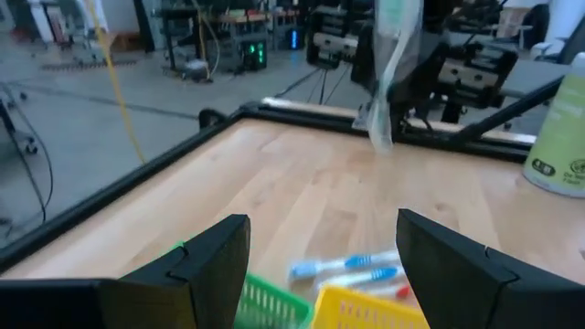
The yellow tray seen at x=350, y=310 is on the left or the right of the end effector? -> right
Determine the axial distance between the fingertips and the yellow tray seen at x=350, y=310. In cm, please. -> 10.0
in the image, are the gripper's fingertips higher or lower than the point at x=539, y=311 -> higher
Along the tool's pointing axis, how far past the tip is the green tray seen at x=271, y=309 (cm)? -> 10.0
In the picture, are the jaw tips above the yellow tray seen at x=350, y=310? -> yes
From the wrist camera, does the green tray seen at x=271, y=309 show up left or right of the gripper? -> left
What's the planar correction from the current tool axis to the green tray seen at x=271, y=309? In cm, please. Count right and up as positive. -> [-3.1, -14.6]
